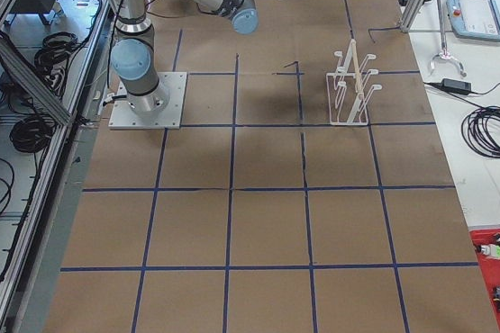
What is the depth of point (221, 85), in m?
1.271
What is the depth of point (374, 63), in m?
1.315
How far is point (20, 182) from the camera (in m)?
1.781
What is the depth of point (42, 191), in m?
1.773
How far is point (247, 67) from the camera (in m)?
1.310
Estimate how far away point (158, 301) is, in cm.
90.5
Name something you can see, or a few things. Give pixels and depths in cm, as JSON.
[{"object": "coiled black cable", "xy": [492, 131], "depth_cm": 123.4}, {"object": "teach pendant", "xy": [472, 16], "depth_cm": 152.0}, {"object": "black power adapter", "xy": [460, 86], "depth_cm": 133.1}, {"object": "white wire cup rack", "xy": [349, 95], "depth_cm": 123.2}, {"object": "wooden rack dowel", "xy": [359, 84], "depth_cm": 104.7}]
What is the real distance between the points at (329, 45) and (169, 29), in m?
0.679
